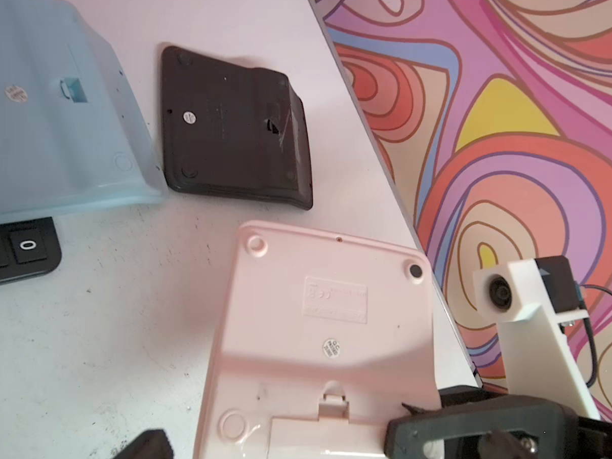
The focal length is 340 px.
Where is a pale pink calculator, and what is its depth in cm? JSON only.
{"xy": [318, 359], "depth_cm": 15.6}
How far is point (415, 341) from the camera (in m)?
0.175
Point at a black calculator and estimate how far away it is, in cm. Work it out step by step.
Pixel: (234, 128)
Opposite edges: (226, 197), (244, 66)
Size in the image = √((244 - 226)² + (197 - 66)²) = 132 px
True size ≈ 11.6 cm
Depth = focal length · true size / size in the image = 340 · 11.6 / 132 = 29.9 cm
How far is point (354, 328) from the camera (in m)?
0.168
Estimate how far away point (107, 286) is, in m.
0.227
